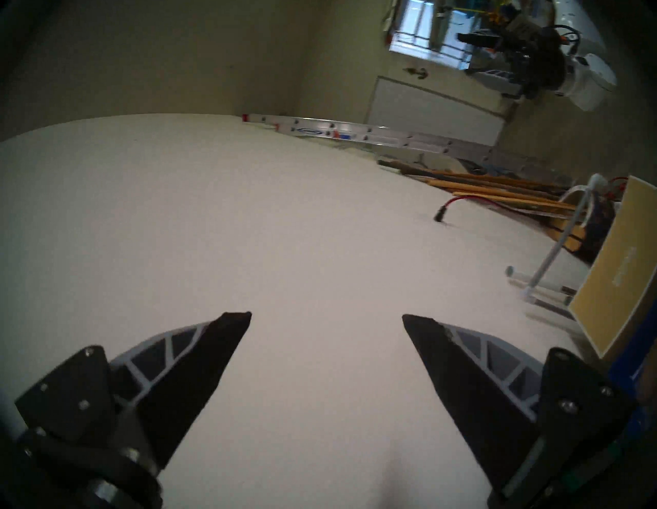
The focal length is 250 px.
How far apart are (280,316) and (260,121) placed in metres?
2.180

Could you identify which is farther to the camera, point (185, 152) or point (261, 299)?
point (185, 152)

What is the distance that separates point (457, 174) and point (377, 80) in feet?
8.732

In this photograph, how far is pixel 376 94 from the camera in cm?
354.1

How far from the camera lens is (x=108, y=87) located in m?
1.178

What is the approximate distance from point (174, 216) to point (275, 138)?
136.5 cm

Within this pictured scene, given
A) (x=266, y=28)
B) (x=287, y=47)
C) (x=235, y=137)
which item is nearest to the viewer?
(x=235, y=137)

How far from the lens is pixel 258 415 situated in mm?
211

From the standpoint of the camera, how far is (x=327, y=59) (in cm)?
342.1

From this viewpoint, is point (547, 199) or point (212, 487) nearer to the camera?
point (212, 487)

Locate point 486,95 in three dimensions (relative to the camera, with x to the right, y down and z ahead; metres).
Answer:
(2.235, -2.212, 3.063)

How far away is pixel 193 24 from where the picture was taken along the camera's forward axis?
1499 mm

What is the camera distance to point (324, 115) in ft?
12.613

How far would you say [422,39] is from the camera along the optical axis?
2944 mm

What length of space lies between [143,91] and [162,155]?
1226 millimetres

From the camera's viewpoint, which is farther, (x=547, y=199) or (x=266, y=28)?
(x=266, y=28)

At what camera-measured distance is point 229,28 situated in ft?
6.031

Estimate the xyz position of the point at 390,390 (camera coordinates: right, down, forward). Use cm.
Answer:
(7.1, 15.4, 26.7)

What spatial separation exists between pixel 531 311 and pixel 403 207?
1.802 ft

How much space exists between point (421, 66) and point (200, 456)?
14.232 feet

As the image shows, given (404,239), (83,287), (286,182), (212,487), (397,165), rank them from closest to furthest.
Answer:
1. (212,487)
2. (83,287)
3. (404,239)
4. (286,182)
5. (397,165)

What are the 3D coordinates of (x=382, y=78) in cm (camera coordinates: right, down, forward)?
(80.9, -256.2, 340.5)

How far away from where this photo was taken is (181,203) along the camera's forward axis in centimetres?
52.8
